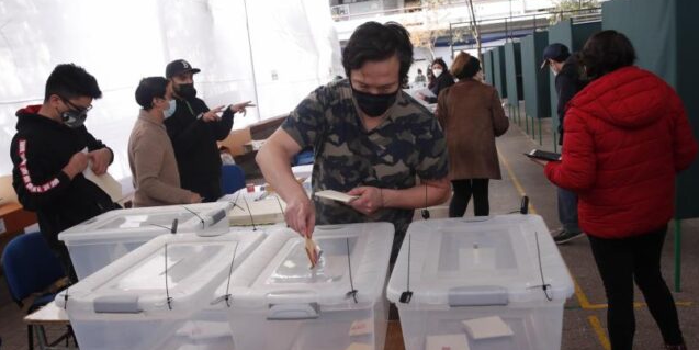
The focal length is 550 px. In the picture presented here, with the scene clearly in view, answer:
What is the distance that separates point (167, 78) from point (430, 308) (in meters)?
3.08

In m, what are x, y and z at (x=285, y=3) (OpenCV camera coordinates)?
(-1.22, -3.28, 10.54)

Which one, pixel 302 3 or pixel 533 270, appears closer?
pixel 533 270

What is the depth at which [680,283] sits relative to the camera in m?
3.63

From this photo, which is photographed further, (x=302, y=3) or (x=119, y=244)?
(x=302, y=3)

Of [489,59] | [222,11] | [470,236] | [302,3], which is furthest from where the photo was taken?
[489,59]

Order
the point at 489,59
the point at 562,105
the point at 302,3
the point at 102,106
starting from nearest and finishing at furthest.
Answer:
1. the point at 562,105
2. the point at 102,106
3. the point at 302,3
4. the point at 489,59

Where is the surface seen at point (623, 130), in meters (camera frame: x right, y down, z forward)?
(1.09, -0.18, 2.20)

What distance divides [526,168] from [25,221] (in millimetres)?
6288

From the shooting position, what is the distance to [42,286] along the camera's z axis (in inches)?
123

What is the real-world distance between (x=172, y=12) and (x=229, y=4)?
1962 mm

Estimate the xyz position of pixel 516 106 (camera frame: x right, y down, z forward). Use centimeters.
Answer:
(386, -157, 1278)

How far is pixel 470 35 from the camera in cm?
2796

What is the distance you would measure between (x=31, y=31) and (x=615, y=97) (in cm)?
448

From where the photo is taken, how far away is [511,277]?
1.25m

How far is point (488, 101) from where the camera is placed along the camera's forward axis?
4.21 m

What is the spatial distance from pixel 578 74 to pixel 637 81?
2.28 metres

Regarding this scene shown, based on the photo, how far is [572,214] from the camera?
462cm

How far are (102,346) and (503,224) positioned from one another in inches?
45.3

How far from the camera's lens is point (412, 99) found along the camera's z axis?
1765 millimetres

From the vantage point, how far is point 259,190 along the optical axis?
3.77 m

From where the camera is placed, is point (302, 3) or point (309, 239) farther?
point (302, 3)

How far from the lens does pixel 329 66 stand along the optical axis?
13.0m
